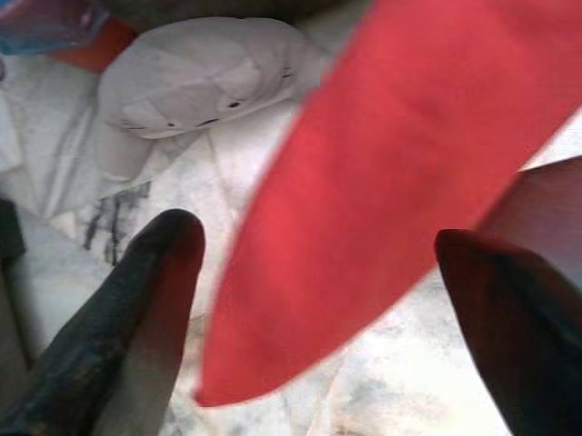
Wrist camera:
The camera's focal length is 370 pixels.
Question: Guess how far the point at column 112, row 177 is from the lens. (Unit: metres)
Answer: 0.758

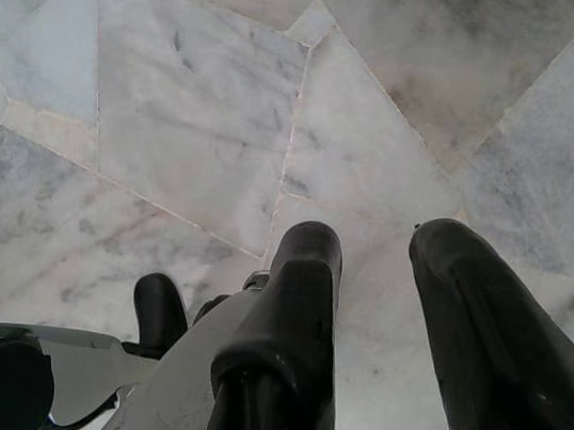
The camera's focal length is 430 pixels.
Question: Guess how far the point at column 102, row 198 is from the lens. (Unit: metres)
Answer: 0.680

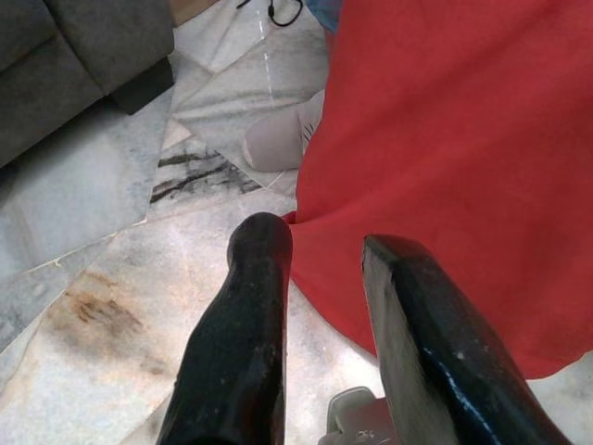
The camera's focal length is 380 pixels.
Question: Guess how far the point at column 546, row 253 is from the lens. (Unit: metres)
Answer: 0.255

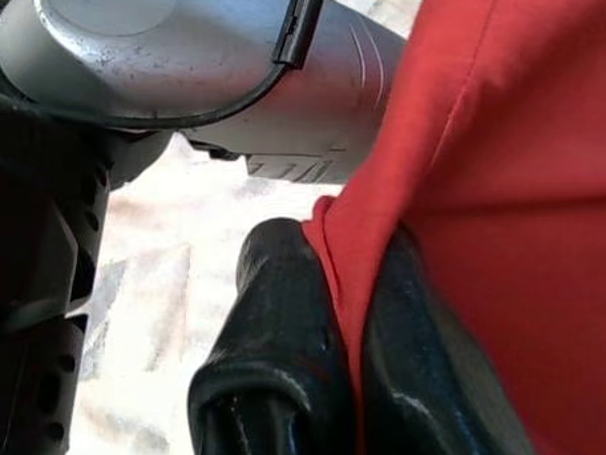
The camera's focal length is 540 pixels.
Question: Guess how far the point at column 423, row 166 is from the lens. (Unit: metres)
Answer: 0.075

